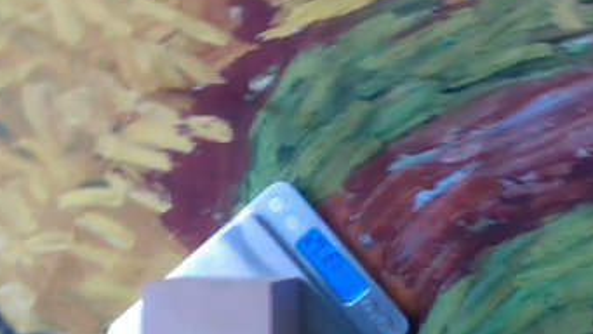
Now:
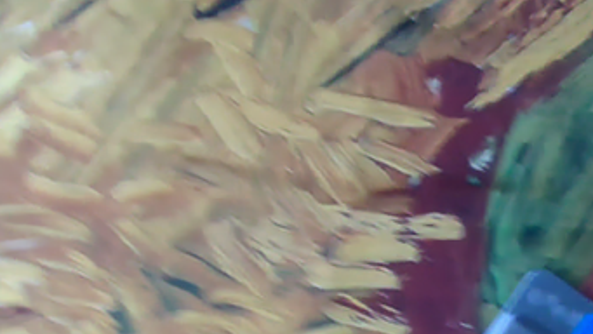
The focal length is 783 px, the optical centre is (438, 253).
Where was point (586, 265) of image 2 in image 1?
[328, 189]
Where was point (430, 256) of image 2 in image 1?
[200, 151]
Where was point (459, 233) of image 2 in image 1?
[228, 138]
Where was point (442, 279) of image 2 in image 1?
[206, 172]
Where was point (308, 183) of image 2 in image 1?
[113, 69]
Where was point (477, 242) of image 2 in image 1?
[241, 149]
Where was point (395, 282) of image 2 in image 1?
[167, 166]
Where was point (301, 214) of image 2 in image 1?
[102, 93]
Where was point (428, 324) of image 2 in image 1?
[186, 206]
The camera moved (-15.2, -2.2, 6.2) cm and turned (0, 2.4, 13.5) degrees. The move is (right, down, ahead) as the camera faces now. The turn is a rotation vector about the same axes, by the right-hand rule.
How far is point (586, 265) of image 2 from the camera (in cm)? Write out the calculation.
Same point in image 1: (328, 189)
Lens distortion: small
Without the rotation = (328, 189) rotated by (0, -2.4, -13.5) degrees = (283, 220)
Shift in x = 283 − 586 = -303 px
Pixels from centre = 283 − 438 = -155 px
Depth = (focal length × move right − pixels from centre × move ahead) ÷ shift = (783 × (-15.2) − (-155) × 6.2) ÷ (-303) = (-11901.6 − (-961)) ÷ (-303) = -10940.6 ÷ (-303) = 36.1 cm
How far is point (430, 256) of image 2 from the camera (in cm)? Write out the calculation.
Same point in image 1: (200, 151)
Lens distortion: small
Without the rotation = (200, 151) rotated by (0, -2.4, -13.5) degrees = (146, 213)
Shift in x = 146 − 430 = -284 px
Pixels from centre = 146 − 438 = -292 px
Depth = (focal length × move right − pixels from centre × move ahead) ÷ shift = (783 × (-15.2) − (-292) × 6.2) ÷ (-284) = (-11901.6 − (-1810.4)) ÷ (-284) = -10091.2 ÷ (-284) = 35.5 cm
